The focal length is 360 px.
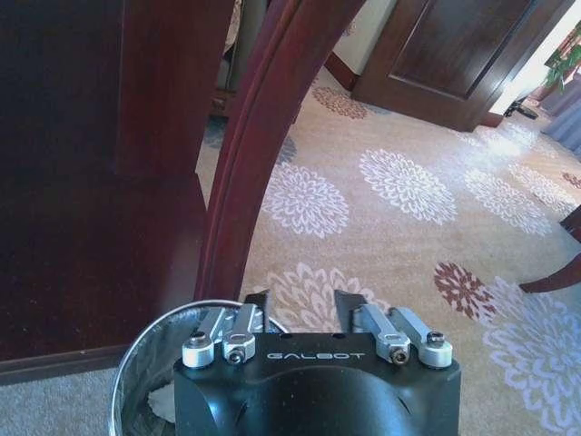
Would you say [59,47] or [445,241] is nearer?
[59,47]

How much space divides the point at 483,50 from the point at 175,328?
6.700 feet

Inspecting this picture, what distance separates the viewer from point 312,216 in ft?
3.512

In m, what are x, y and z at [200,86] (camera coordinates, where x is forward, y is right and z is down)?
(0.726, -0.177, -0.274)

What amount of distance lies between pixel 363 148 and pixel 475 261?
629mm

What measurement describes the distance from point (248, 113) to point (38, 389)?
0.526m

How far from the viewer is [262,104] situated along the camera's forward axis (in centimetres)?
39.9

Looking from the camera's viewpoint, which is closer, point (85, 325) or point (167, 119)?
point (85, 325)

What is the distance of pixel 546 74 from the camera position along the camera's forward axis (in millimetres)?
2590

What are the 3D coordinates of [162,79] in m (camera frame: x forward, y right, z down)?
(0.689, -0.243, -0.275)

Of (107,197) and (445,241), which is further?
(445,241)

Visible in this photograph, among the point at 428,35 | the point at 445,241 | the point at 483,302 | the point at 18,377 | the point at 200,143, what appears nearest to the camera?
the point at 18,377

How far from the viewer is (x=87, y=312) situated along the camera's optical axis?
0.572 meters

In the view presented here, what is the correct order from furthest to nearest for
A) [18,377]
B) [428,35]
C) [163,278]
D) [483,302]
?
1. [428,35]
2. [483,302]
3. [163,278]
4. [18,377]

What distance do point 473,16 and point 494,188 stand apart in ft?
2.704

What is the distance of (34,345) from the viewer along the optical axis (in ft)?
1.687

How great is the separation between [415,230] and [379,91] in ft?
3.250

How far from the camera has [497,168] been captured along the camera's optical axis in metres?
1.930

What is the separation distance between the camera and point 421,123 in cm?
200.0

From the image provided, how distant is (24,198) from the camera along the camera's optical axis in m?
0.668

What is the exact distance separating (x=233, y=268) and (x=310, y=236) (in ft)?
1.544

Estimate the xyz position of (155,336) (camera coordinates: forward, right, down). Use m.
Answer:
(0.418, -0.155, 0.137)

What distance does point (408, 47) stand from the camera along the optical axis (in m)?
1.741
